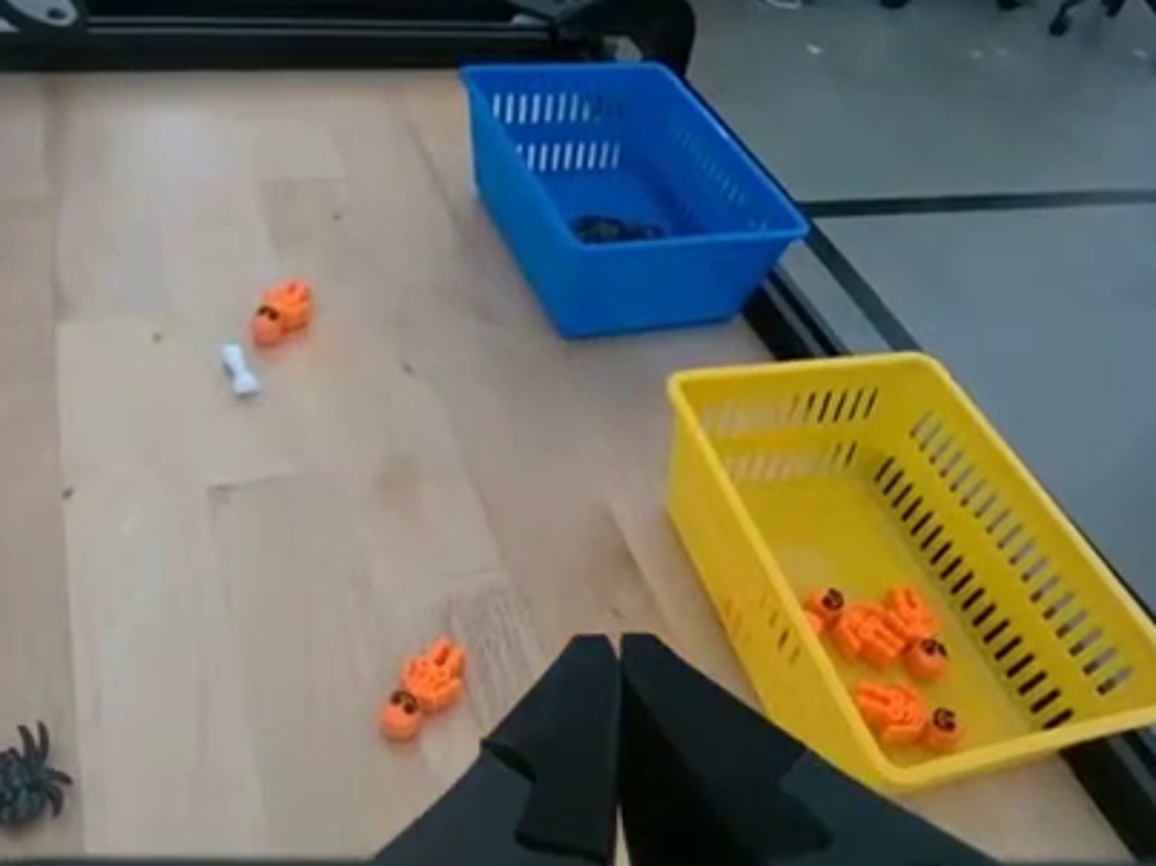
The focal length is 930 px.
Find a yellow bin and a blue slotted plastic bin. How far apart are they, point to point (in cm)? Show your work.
Yellow bin: pixel (853, 488), depth ≈ 37.3 cm
Blue slotted plastic bin: pixel (600, 144), depth ≈ 49.3 cm
Offset in the image plane ≈ 20.6 cm
Depth offset = 49.3 - 37.3 = 12.0 cm
Distance = sqrt(offset in the image plane^2 + depth offset^2) = sqrt(20.6^2 + 12.0^2) = 23.8 cm
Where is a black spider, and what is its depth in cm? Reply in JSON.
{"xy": [18, 781], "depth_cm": 25.4}
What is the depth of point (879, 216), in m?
2.239
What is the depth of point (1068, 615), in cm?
29.7
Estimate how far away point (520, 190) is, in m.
0.409
